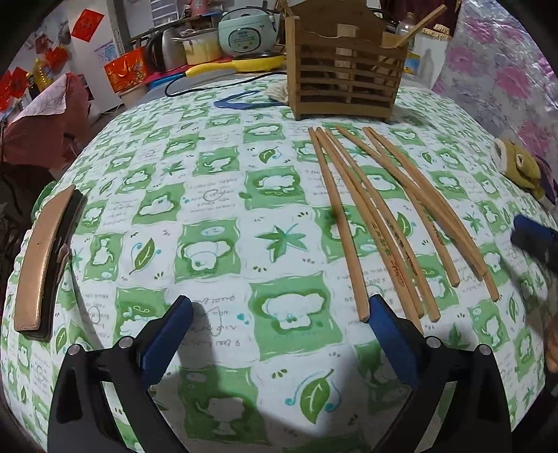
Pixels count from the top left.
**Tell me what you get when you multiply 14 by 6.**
Multiplying 14 by 6 gives 84.

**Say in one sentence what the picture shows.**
The picture shows a robot gripper over a cluttered table with loose chopsticks and a brown slatted container on a green and white tablecloth.

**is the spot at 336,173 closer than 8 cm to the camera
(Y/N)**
N

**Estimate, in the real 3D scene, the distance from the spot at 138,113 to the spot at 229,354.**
48.5 cm

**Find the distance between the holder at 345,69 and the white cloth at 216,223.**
22.8 cm

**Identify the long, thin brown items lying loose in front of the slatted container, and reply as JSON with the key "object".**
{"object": "chopsticks"}

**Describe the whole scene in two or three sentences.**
A table covered with a shiny green and white patterned cloth has several brown chopsticks scattered on its right side, with a brown slatted container behind them. A flat brown object with a metallic-looking edge lies at the left, and various household items crowd the far end of the table. Two dark gripper fingers reach in from the bottom of the picture.

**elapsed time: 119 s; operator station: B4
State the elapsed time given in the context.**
The elapsed time is 119 s.

